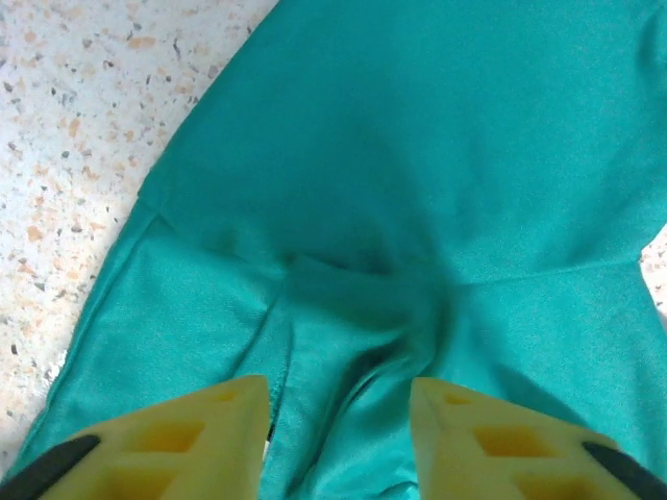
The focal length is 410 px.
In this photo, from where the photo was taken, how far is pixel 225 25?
12.8 centimetres

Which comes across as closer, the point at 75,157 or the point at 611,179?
the point at 75,157

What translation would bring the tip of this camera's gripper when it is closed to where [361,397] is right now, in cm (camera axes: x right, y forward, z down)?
(0.9, 5.2, 1.9)

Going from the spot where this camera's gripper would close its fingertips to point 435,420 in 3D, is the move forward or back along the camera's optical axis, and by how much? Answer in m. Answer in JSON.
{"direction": "back", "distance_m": 0.020}

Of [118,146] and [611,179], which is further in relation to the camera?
[611,179]

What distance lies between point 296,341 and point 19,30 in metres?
0.128

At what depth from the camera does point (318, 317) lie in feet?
0.458

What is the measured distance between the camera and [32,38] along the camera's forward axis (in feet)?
0.396

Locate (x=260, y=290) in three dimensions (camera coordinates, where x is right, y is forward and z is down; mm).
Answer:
(-25, 137, 14)

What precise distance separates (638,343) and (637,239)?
0.044 metres

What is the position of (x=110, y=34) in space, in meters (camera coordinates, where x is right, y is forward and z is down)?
(-0.068, 0.123, -0.066)

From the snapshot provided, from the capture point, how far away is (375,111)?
13.7cm

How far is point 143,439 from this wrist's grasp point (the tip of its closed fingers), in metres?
0.042

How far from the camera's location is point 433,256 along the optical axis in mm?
145

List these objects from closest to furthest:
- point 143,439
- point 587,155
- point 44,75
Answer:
point 143,439 → point 44,75 → point 587,155

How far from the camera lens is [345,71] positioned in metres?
0.134

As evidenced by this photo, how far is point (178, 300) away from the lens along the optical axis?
13.5 cm

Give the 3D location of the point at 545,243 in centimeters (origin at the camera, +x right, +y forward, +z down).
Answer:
(7.9, 15.0, -0.2)

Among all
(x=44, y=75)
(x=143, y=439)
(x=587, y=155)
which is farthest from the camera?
(x=587, y=155)

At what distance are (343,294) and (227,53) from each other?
0.287 ft

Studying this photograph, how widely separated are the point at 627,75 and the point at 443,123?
0.075 m

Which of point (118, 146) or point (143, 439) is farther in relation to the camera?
point (118, 146)

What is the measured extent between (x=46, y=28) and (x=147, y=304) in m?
0.089

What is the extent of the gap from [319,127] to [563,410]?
14.5cm

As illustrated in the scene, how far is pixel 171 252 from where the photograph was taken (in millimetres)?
132

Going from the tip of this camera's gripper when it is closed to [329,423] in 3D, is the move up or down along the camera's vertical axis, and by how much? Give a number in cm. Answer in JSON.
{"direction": "down", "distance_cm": 2.9}

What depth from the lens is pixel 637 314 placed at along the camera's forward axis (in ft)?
0.526
